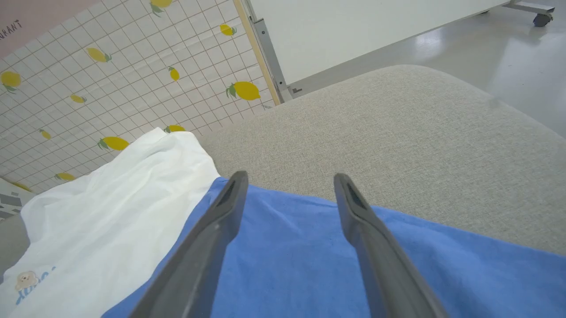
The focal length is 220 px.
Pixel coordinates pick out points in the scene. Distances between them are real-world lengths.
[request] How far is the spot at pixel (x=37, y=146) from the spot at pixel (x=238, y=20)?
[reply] 96.4 centimetres.
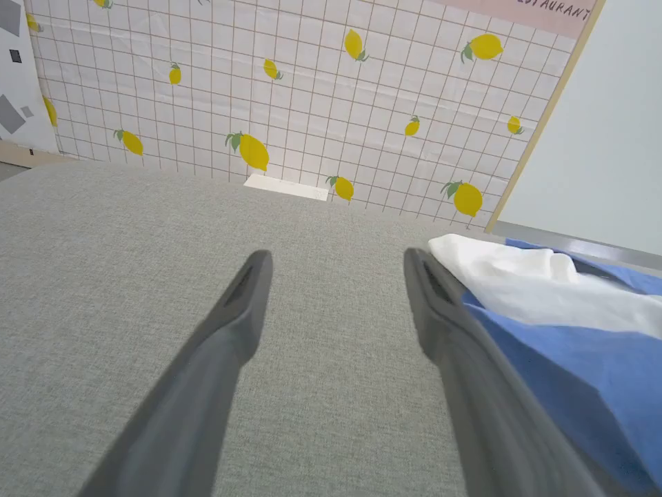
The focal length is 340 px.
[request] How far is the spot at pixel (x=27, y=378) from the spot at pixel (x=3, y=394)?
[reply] 1.2 centimetres.
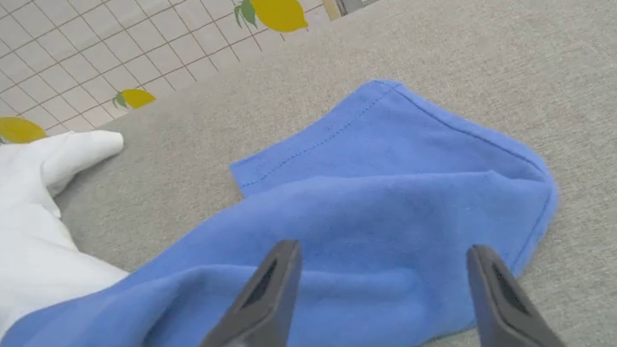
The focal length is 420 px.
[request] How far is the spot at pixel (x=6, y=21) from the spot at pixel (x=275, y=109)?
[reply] 75.4 centimetres.
